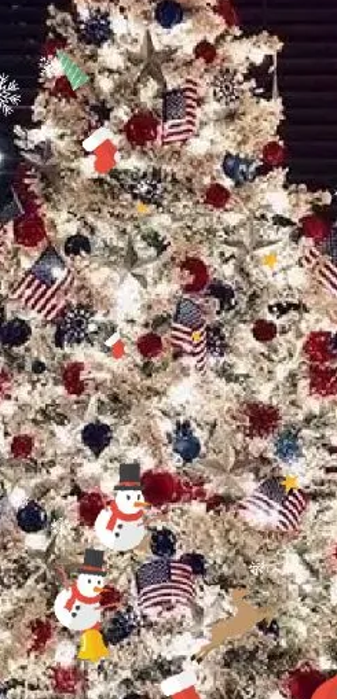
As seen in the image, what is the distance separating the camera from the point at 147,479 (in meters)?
2.15

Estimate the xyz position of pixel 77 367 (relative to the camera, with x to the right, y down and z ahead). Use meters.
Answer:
(-0.19, 0.04, 2.22)

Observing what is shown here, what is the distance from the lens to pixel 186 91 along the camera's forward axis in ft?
7.03

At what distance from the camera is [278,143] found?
2.24 m

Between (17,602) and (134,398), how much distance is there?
51 centimetres

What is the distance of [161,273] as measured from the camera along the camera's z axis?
2206mm

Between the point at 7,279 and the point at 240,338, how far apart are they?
520mm

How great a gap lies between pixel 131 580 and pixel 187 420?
1.21ft

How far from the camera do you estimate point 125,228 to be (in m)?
2.19

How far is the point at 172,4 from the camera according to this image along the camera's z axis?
6.95 ft

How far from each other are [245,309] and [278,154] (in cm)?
34

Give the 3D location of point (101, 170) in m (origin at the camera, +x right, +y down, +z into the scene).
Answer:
(-0.14, -0.37, 2.15)

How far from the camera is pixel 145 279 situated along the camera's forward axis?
221cm

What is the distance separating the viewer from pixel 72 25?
87.0 inches

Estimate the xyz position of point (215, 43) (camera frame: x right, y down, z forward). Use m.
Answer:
(0.10, -0.65, 2.19)

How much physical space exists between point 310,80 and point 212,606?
71.9 inches

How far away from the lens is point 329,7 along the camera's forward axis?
335 centimetres

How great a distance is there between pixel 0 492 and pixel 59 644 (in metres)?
0.36
